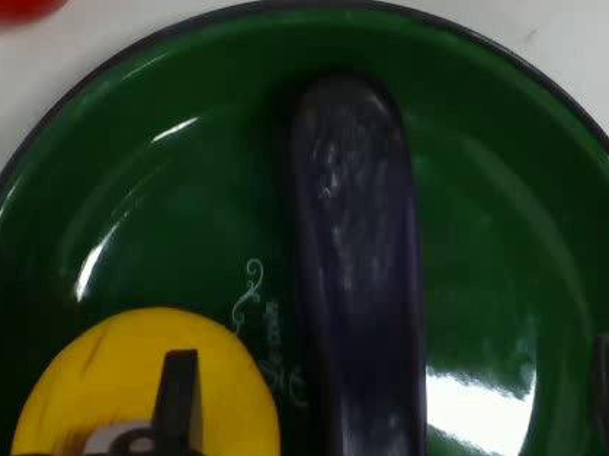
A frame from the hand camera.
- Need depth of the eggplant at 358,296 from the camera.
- About 25.2 cm from the camera.
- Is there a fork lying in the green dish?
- No, none is visible
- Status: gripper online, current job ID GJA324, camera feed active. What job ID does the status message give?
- GJA324
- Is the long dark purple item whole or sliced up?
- Whole, as far as visible
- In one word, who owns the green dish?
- Unknown
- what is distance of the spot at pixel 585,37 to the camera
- It's 30.8 cm away.
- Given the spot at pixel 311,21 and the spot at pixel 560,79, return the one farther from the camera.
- The more distant is the spot at pixel 560,79.
